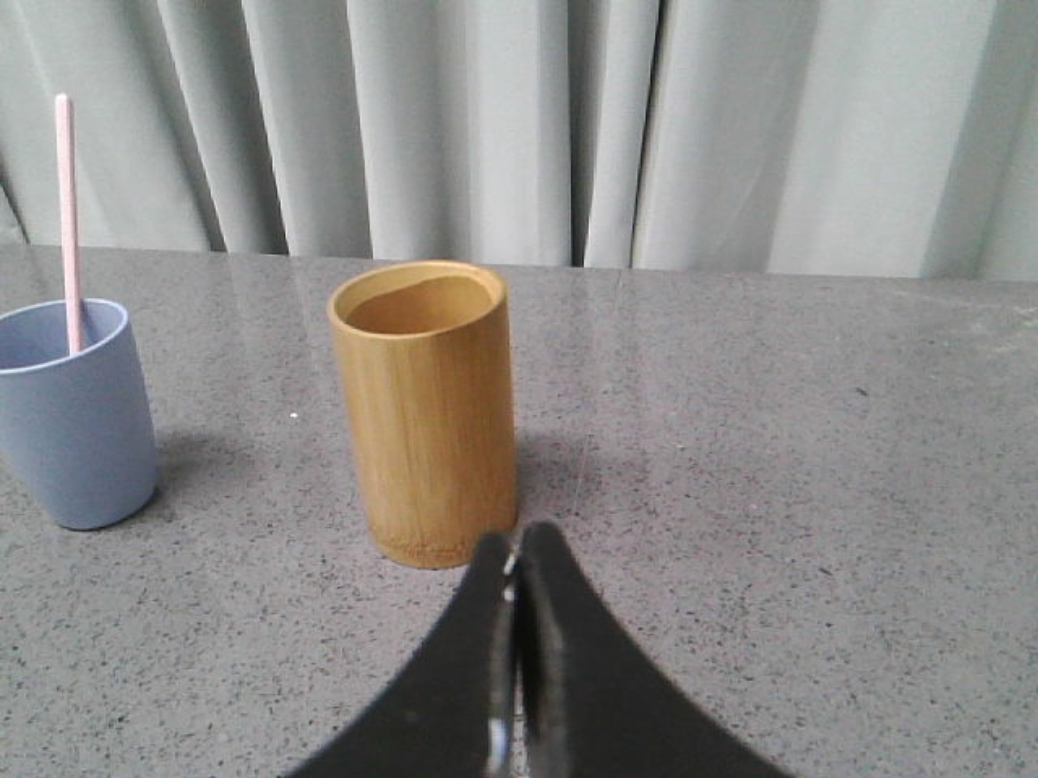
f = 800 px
If x-coordinates increased from the right edge toward the left edge, would the blue cup have a higher x-coordinate than the yellow bamboo cylinder at (424, 478)? Answer: Yes
To guide a person at the camera from the yellow bamboo cylinder at (424, 478) to the blue cup, do I say go right or left? Answer: Left
